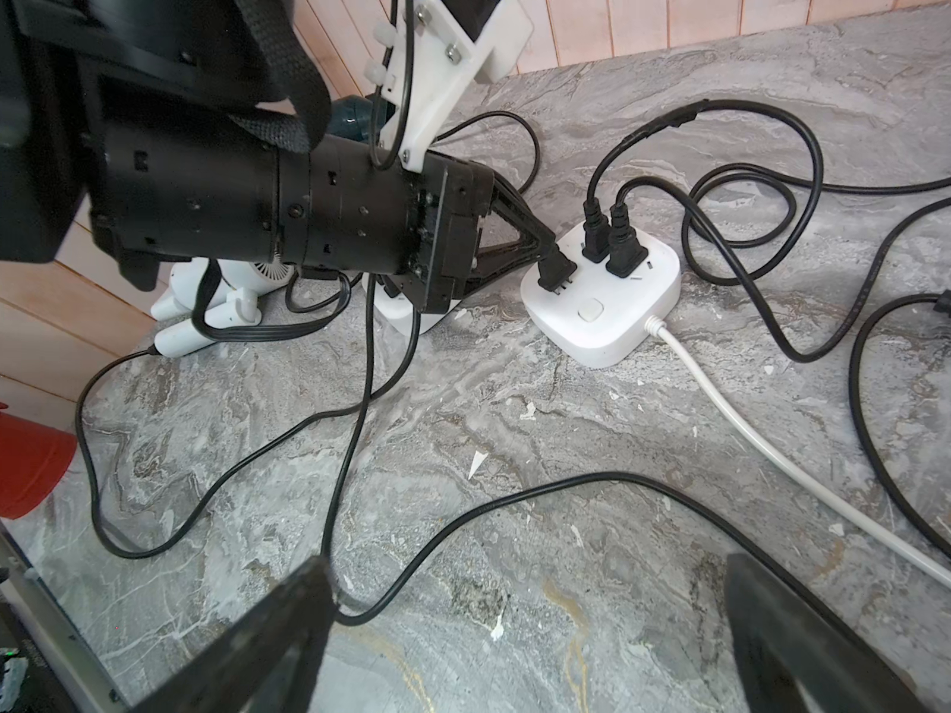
How far should the end effector advance along its axis to be level with the black plug at (595, 251)?
[a] 13 centimeters [b] 23 centimeters
[b]
With depth held fixed, what translation aligns the gripper with the black plug at (595, 251)?
[a] right by 5 centimeters, up by 2 centimeters [b] left by 5 centimeters, up by 2 centimeters
[a]
